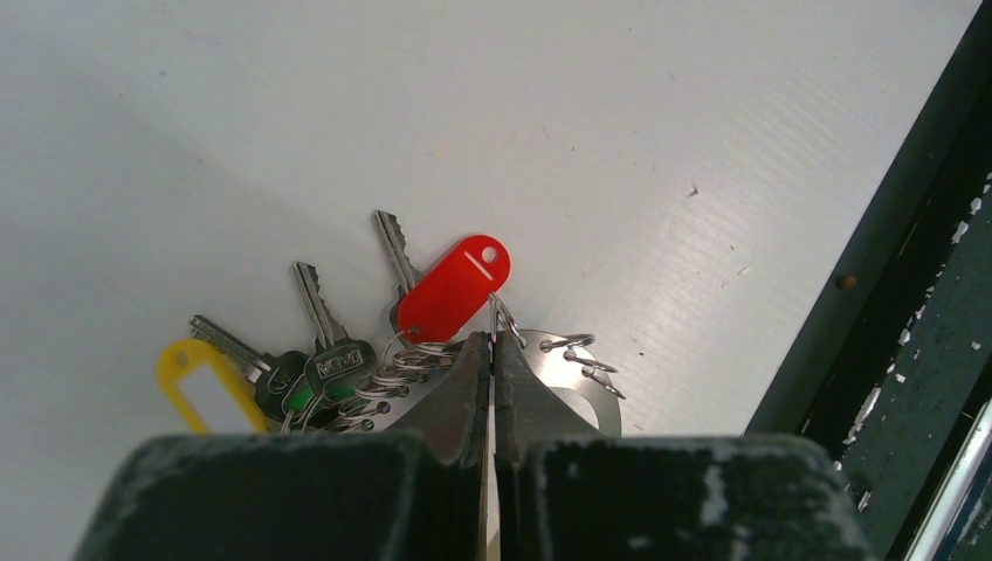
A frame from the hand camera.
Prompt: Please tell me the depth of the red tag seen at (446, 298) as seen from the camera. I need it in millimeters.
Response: 184 millimeters

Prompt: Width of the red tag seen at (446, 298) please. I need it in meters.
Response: 0.022 meters

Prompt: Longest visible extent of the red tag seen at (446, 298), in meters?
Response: 0.049 meters

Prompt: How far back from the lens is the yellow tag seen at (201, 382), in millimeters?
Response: 176 millimeters

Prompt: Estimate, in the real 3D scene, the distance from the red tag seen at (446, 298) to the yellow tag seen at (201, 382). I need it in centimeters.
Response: 9.1 centimeters

